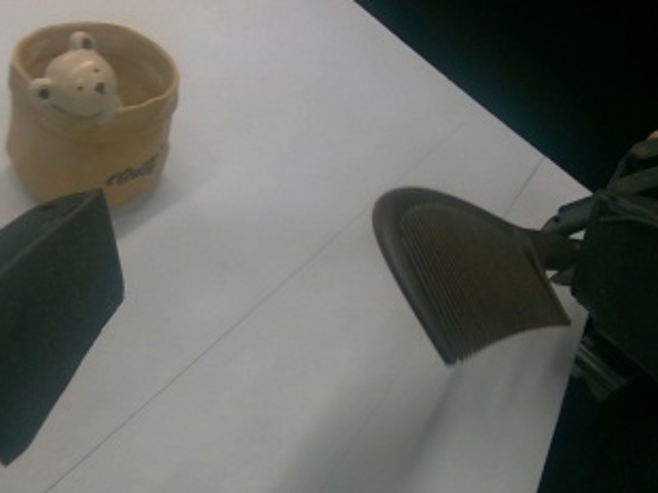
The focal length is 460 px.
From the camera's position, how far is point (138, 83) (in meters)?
0.266

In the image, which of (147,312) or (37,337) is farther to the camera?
(147,312)

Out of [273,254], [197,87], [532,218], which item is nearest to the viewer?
[273,254]

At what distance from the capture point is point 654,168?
0.777 ft

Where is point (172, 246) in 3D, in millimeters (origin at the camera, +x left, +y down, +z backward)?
(94, 0, -274)

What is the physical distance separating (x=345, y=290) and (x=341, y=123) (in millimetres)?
176

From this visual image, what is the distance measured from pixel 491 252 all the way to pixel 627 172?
14.4 centimetres

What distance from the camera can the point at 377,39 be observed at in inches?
21.18

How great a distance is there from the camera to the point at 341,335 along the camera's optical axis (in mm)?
289

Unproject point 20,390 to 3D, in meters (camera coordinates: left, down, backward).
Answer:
(0.042, 0.020, -0.061)

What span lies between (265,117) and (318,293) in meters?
0.163

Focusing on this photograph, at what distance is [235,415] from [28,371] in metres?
0.185

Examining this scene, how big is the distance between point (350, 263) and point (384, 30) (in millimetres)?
361

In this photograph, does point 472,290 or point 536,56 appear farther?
point 536,56

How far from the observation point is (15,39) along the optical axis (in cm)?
31.4

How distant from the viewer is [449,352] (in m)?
0.102

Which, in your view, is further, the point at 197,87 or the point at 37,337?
the point at 197,87

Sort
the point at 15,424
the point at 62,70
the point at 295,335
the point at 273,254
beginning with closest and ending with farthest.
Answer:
the point at 15,424 → the point at 62,70 → the point at 295,335 → the point at 273,254

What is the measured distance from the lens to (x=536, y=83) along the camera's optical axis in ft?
3.182

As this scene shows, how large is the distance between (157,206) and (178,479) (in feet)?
0.519

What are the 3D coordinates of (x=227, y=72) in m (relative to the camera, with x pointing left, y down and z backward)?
(0.087, -0.148, -0.388)

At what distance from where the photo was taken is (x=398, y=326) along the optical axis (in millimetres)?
312

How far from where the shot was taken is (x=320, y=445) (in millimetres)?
244
